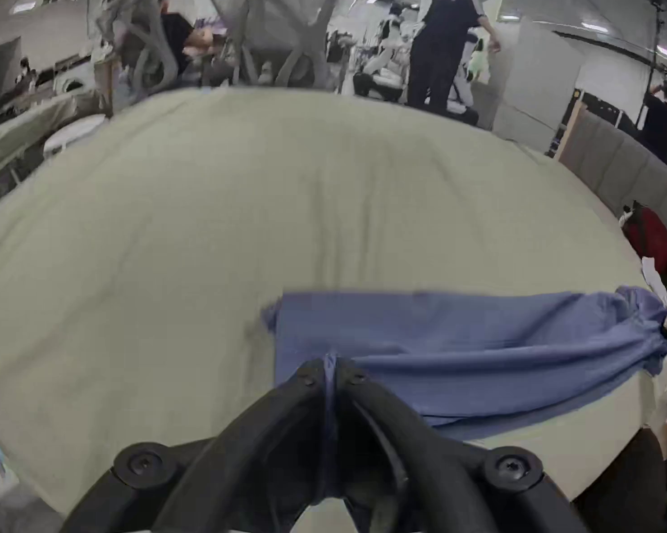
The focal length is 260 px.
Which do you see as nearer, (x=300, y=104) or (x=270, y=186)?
(x=270, y=186)

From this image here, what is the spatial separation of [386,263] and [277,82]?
40.81 inches

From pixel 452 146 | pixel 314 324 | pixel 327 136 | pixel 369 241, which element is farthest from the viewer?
pixel 452 146

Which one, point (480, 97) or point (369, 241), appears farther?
point (480, 97)

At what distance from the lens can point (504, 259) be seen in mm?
288

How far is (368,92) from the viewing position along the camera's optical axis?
2.927 meters

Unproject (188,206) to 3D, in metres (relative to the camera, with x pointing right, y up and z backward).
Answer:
(-0.173, 0.070, -0.267)

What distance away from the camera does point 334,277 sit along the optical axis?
22.9cm

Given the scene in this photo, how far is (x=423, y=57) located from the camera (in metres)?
1.519

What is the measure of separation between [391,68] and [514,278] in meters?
3.887

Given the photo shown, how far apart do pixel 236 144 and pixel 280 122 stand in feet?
0.527

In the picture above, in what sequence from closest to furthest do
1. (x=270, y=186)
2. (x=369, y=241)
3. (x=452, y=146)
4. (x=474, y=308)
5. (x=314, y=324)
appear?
(x=314, y=324) < (x=474, y=308) < (x=369, y=241) < (x=270, y=186) < (x=452, y=146)

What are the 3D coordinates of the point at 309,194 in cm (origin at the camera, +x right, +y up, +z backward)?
(-3.0, 9.1, -31.4)

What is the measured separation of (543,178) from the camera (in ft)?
2.020

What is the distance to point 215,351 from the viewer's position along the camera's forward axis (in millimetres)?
164

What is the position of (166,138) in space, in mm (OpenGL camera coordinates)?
(-340, 258, -406)

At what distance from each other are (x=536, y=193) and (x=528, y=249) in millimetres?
315

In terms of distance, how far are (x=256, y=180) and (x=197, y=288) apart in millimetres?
186

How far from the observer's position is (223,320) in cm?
18.1

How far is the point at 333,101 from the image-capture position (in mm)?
727

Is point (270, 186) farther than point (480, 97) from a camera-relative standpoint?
No

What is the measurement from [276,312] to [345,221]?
140mm

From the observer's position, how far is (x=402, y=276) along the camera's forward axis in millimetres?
241
